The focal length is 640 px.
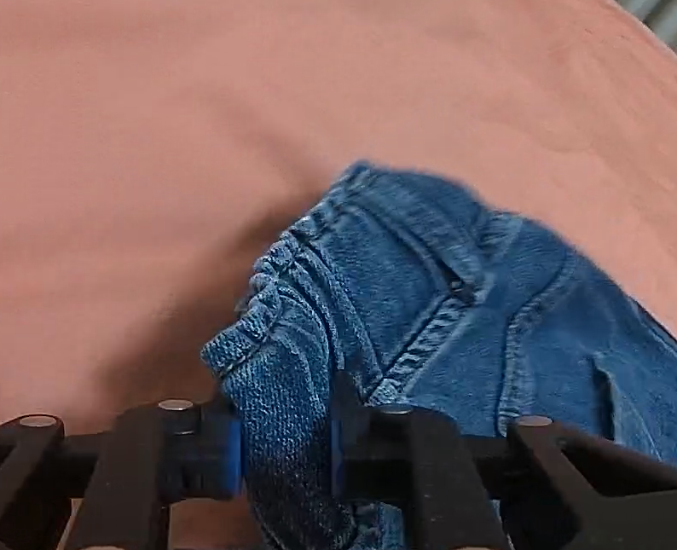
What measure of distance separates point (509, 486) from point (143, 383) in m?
0.106

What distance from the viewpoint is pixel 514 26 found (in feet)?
1.634

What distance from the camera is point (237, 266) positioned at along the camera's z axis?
206 millimetres

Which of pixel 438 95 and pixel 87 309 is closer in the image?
pixel 87 309

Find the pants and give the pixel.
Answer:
(460, 305)

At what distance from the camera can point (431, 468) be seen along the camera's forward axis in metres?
0.086

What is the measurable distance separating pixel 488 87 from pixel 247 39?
0.184 m

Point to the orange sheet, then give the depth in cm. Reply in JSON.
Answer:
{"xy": [33, 83], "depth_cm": 19.5}

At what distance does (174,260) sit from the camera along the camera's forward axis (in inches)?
7.59

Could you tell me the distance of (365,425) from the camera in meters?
0.110

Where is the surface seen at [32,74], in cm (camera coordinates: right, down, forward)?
(-10.7, -7.0, 19.7)

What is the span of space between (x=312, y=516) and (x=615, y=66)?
628 millimetres

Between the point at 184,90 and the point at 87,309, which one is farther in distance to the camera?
the point at 184,90

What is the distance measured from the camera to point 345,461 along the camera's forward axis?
0.103m

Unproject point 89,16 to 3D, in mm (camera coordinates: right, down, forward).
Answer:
(-100, -104, 228)

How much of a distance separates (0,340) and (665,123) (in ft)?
2.178

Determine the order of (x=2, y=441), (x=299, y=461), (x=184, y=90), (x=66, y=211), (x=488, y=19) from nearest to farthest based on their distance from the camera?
(x=2, y=441), (x=299, y=461), (x=66, y=211), (x=184, y=90), (x=488, y=19)

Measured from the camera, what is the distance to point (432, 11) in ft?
1.362

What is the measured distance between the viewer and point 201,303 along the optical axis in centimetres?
18.9
